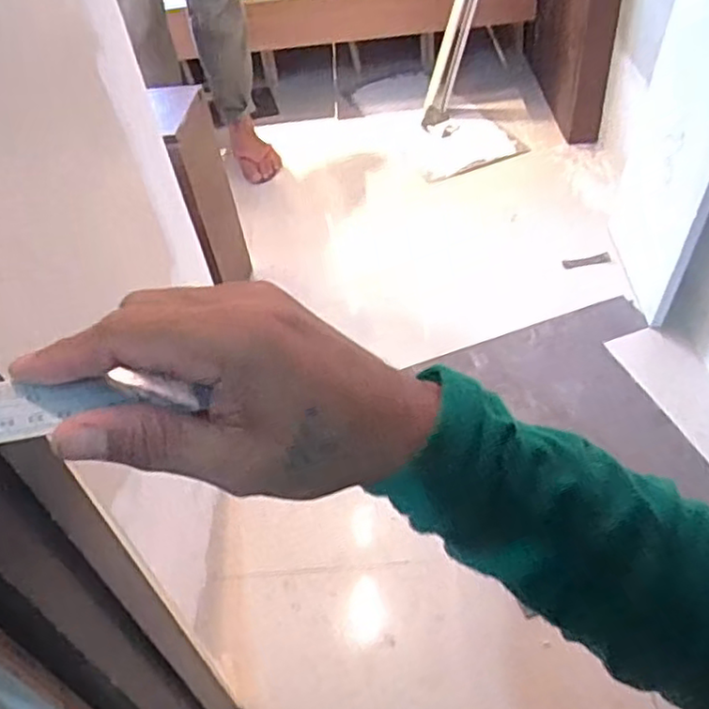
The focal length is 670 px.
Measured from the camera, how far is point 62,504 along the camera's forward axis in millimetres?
467

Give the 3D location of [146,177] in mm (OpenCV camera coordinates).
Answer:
(-285, -242, 940)

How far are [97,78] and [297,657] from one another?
30.15 inches

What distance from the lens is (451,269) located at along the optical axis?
5.297ft

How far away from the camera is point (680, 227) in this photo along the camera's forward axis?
1.134 m

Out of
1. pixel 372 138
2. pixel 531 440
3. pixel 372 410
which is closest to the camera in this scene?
pixel 372 410

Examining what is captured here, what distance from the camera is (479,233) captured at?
5.088 ft

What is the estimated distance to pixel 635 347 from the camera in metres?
1.123

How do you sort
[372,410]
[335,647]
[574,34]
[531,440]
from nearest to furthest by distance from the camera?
[372,410] → [531,440] → [335,647] → [574,34]

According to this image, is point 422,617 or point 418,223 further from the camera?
point 418,223

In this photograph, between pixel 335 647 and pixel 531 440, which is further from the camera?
pixel 335 647

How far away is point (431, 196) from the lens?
1605 millimetres

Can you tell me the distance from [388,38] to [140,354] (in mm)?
1999

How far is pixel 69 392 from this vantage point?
0.268 m

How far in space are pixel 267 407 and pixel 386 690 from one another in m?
0.735

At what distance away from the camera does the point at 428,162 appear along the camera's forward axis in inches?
68.11

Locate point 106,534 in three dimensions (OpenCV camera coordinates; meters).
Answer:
(-0.194, 0.141, 0.527)

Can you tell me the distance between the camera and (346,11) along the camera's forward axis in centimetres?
203.9

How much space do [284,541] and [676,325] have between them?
0.786 metres

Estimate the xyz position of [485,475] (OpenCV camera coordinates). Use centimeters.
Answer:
(5.3, 5.0, 27.4)

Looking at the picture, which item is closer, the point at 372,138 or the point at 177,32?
the point at 177,32

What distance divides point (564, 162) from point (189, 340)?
60.97 inches

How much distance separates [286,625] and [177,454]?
755mm
